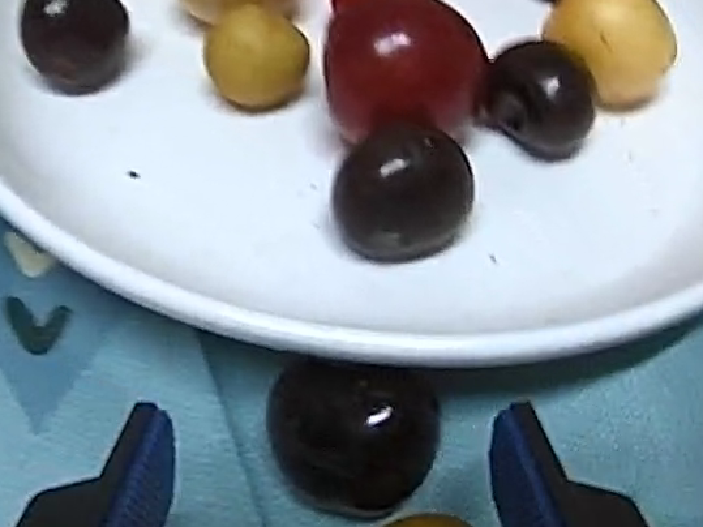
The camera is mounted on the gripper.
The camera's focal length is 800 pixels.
If air were blown at the white plate @ (180, 202) from the photo's middle outward, which way would the white plate @ (180, 202) be pushed, right or left?
Answer:
Left
To move the white plate @ (180, 202) away from the middle of the image, do I slide it left or right?
Answer:
Left
